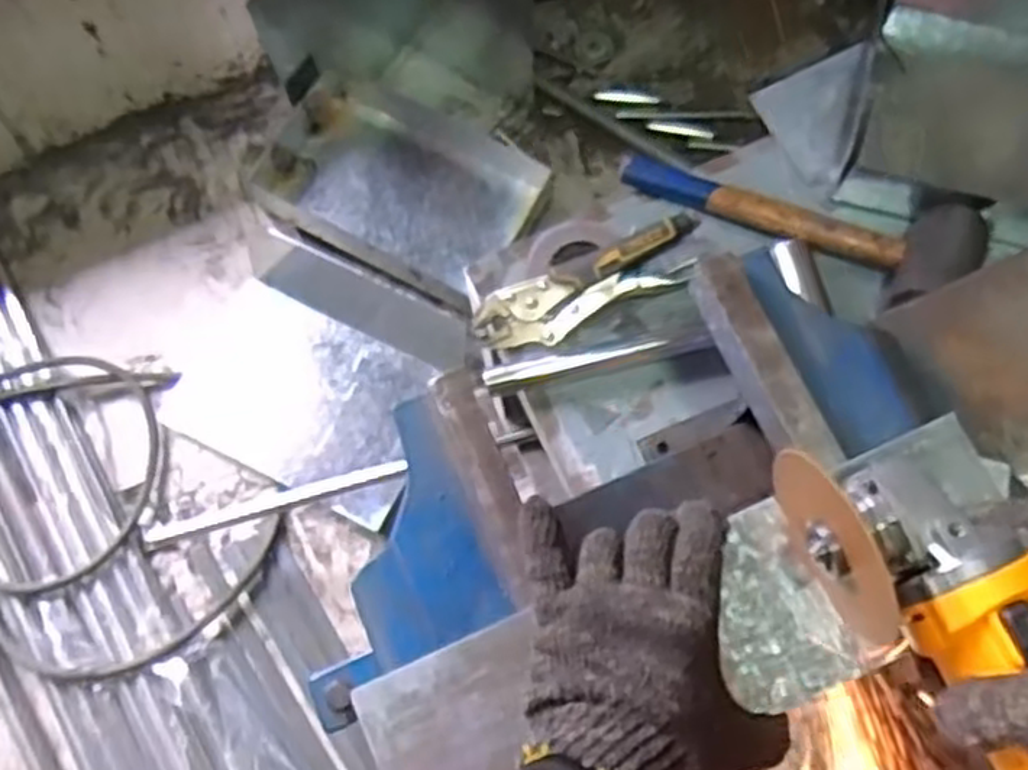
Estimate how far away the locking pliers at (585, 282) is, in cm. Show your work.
Edge pixels: (471, 320), (699, 223)
Real size across the line of sight ≈ 21.5 cm
Size in pixels = √((699 - 471)² + (320 - 223)²) = 248 px
Focal length ≈ 940 px
Depth = focal length × real size / size in pixels = 940 × 21.5 / 248 = 81.5 cm
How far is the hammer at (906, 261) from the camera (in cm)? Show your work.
Edge pixels: (620, 181), (988, 225)
Real size across the line of sight ≈ 31.9 cm
Size in pixels = √((988 - 620)² + (225 - 181)²) = 371 px
Depth = focal length × real size / size in pixels = 940 × 31.9 / 371 = 80.8 cm
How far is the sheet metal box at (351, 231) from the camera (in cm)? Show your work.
Edge pixels: (280, 127), (516, 239)
Real size across the line of sight ≈ 38.2 cm
Size in pixels = √((516 - 280)² + (239 - 127)²) = 261 px
Depth = focal length × real size / size in pixels = 940 × 38.2 / 261 = 137.6 cm
